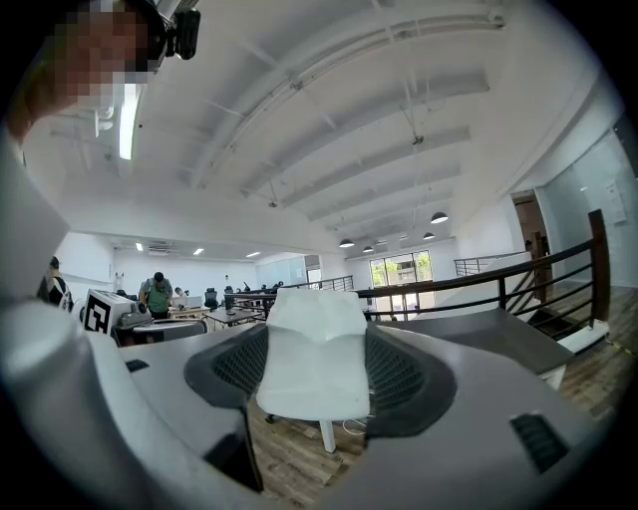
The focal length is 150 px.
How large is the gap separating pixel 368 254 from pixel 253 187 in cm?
603.2

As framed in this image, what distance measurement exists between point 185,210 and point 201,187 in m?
0.678

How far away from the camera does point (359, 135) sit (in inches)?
102.47

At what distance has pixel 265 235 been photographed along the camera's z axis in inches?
176.54

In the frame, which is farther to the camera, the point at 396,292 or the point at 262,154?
the point at 262,154

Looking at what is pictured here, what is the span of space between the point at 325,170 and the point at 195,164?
10.094ft

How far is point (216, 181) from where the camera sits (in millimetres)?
3192

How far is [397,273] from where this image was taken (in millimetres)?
7120

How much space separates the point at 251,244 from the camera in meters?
4.123

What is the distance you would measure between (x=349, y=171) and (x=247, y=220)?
10.289 feet

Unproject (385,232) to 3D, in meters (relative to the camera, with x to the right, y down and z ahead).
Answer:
(3.468, -1.154, 7.272)

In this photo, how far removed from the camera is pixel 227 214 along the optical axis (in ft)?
11.611

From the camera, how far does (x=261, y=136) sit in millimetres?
2338

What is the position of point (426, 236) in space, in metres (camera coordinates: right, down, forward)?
(5.120, -0.877, 6.183)

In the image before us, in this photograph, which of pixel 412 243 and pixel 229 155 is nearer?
pixel 229 155

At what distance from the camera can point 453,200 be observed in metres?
4.554
